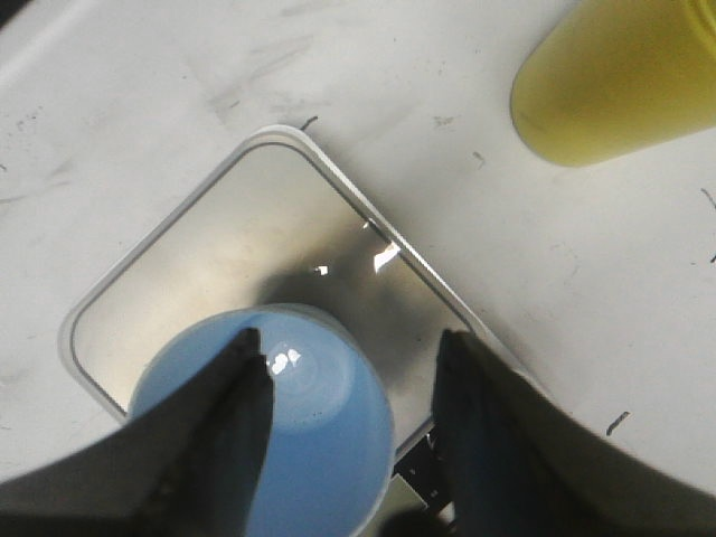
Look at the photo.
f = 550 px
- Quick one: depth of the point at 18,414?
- 27.2 centimetres
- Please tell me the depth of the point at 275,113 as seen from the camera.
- 27.0 centimetres
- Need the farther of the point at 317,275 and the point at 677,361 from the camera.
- the point at 677,361
